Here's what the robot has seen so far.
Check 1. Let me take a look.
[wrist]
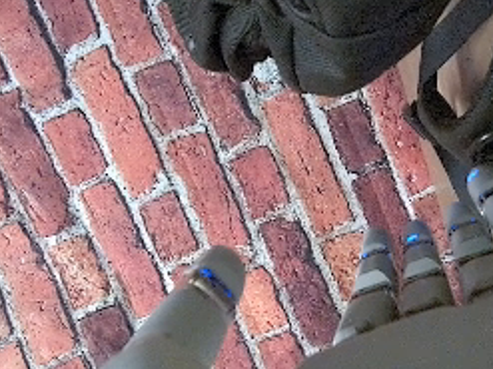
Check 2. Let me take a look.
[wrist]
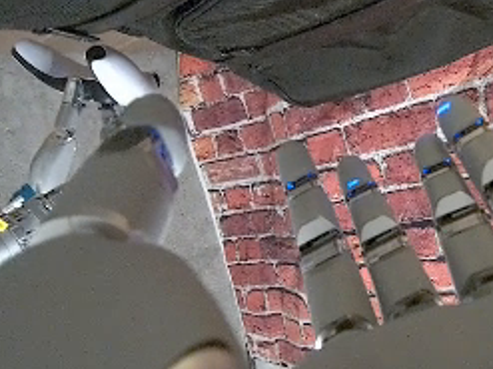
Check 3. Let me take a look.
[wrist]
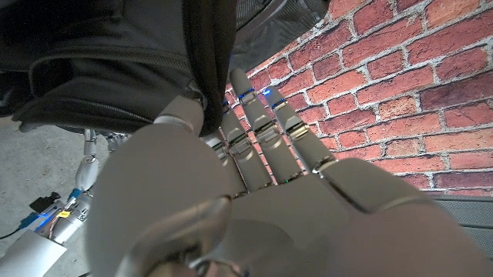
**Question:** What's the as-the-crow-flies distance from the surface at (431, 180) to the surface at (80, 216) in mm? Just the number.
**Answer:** 1022

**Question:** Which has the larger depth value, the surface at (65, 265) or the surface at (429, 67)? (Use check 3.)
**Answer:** surface at (65, 265)

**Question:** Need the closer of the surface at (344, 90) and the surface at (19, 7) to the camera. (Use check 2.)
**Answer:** surface at (19, 7)

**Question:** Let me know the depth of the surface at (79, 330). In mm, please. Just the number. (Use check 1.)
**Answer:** 679

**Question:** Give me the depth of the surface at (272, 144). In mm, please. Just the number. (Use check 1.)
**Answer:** 621

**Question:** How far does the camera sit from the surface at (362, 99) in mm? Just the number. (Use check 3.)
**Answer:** 583

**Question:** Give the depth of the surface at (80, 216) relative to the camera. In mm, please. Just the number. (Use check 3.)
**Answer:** 365

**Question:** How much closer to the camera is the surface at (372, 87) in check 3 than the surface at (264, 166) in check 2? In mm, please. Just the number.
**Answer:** 609

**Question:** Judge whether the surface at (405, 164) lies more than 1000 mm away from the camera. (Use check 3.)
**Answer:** No.

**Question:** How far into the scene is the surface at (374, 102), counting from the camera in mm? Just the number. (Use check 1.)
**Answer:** 589

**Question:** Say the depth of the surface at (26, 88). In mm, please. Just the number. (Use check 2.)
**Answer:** 1081

